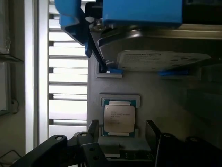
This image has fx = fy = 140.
> Am I right that the flat square silvery cpu at pixel <119, 118> is closer to the camera than the surface at <134, 67>, or not?
no
> Am I right that the surface at <10, 122> is closer to the camera than the surface at <208, 72>, or not?
no
> Am I right that the surface at <61, 89> is closer to the camera than the surface at <12, 72>, or not?
yes
> Am I right that the surface at <12, 116> is closer to the camera than the surface at <58, 89>, or not?
no
> Give an estimate of the distance between the flat square silvery cpu at pixel <119, 118> and the surface at <134, 67>. Report lengths in inches.
The surface at <134, 67> lies at a distance from the flat square silvery cpu at pixel <119, 118> of about 2.9 inches.
